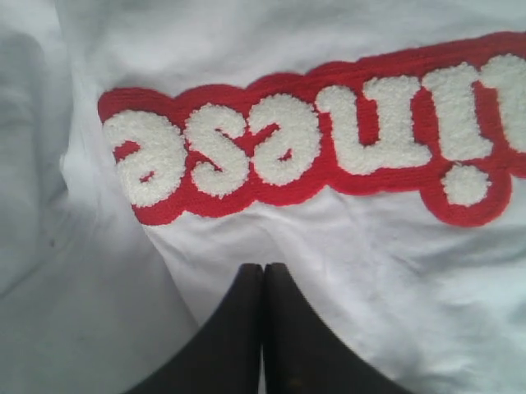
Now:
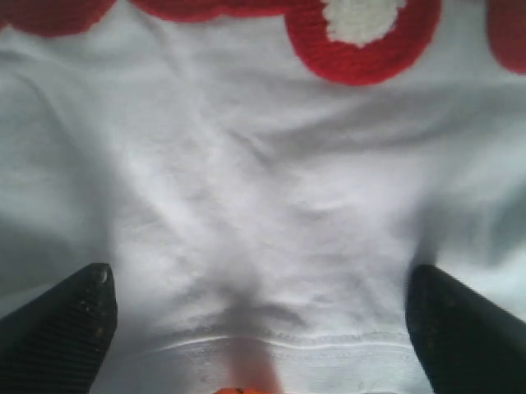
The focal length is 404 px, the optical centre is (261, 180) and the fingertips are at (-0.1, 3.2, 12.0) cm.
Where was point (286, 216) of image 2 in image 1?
[436, 310]
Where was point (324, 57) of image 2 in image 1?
[446, 212]
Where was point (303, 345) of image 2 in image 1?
out of view
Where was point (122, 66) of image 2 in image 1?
[324, 220]
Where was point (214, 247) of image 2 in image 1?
[385, 333]
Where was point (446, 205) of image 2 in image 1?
out of view
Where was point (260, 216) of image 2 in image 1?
[418, 310]
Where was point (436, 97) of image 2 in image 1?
[519, 233]
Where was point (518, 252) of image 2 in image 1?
out of view
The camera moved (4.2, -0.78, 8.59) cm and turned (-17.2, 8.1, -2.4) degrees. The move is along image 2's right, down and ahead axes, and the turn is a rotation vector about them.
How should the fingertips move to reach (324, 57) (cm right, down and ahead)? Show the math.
Same point in image 1: (446, 212)
Lens distortion: small
With the camera's turn undone = (446, 212) rotated by (17.2, -8.1, 2.4) degrees = (384, 97)
Disparity in x = 384 - 324 = 60 px
Pixels from centre = 384 - 261 = 123 px
Depth = (focal length * move right - pixels from centre * move ahead) / disparity = (404 * 4.2 - 123 * 8.59) / 60 = (1696.8 - 1056.57) / 60 = 640.23 / 60 = 10.7 cm
Right of the camera = (x - centre x) * depth / focal length = (324 - 261) * 10.7 / 404 = 1.7 cm
Down from the camera = (y - centre y) * depth / focal length = (57 - 180) * 10.7 / 404 = -3.3 cm
From the fingertips = (right, down, depth) - fingertips = (1.7, -3.3, 10.7) - (-0.1, 3.2, 12.0) = (1.8, -6.5, -1.3) cm
Would closing now pinch that exact spot? no
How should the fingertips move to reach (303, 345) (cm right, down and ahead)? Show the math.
Same point in image 1: out of view, so can't triangulate
Estimated depth ≈ 13.0 cm
Right of the camera = (x - centre x) * depth / focal length = (303 - 261) * 13.0 / 404 = 1.4 cm
Down from the camera = (y - centre y) * depth / focal length = (345 - 180) * 13.0 / 404 = 5.3 cm
From the fingertips = (right, down, depth) - fingertips = (1.4, 5.3, 13.0) - (-0.1, 3.2, 12.0) = (1.5, 2.1, 1.0) cm
Would closing now pinch that exact spot? no
